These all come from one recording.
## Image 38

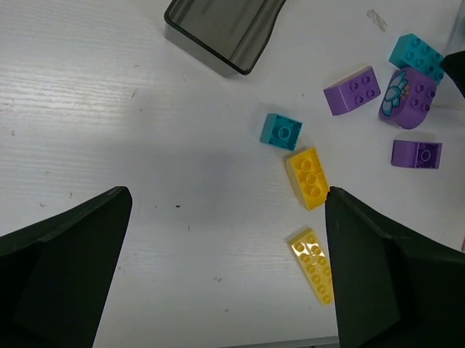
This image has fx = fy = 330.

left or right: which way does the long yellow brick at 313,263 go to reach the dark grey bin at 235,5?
Left.
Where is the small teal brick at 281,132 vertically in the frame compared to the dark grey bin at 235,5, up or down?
Down.
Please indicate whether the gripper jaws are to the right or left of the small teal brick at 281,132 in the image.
Left.
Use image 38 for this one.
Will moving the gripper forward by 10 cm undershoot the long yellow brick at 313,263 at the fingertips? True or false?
False.
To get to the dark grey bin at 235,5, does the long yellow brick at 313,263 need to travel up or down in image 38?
Up.
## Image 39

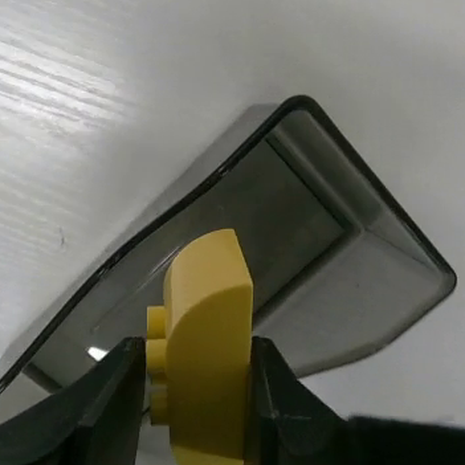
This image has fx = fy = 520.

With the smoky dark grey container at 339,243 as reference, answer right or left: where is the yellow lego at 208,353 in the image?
Left.
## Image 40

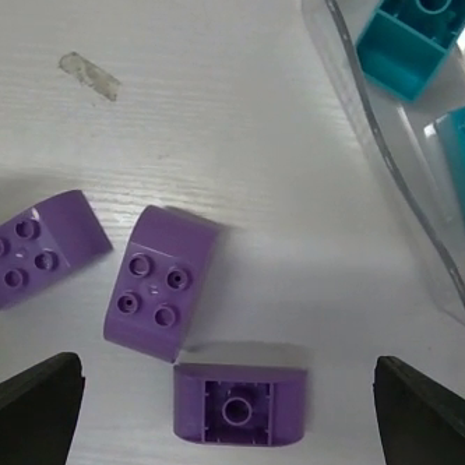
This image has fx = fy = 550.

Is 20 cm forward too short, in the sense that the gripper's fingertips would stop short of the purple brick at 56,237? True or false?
False.
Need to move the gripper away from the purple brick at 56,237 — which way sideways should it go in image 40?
Right.
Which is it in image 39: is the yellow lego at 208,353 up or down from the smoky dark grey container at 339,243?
Down.
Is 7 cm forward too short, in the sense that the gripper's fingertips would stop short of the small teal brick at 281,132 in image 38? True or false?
True.
